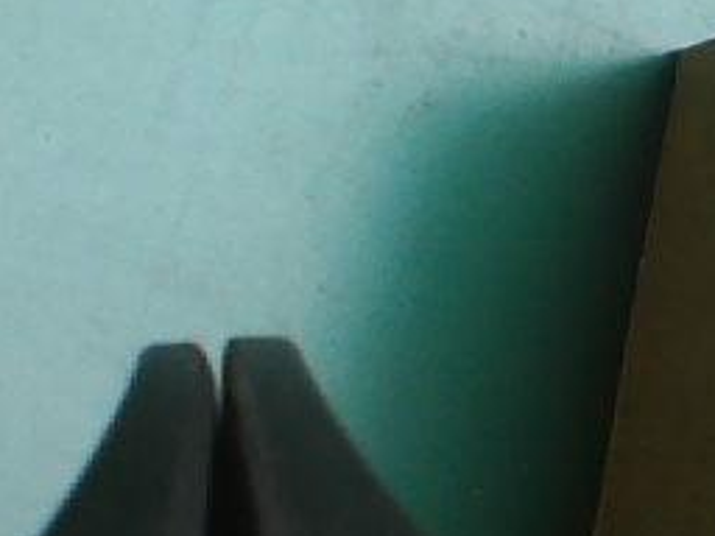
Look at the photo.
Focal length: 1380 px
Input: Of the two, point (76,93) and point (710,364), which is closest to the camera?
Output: Point (76,93).
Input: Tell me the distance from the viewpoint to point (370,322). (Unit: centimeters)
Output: 29.9 centimeters.
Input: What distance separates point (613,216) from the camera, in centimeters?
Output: 34.1 centimeters.
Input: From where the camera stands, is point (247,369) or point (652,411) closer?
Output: Point (247,369).
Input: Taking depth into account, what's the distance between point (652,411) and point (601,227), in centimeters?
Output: 4.5 centimeters.
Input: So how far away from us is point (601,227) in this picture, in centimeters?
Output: 33.9 centimeters.
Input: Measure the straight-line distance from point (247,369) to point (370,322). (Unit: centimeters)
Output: 18.9 centimeters.
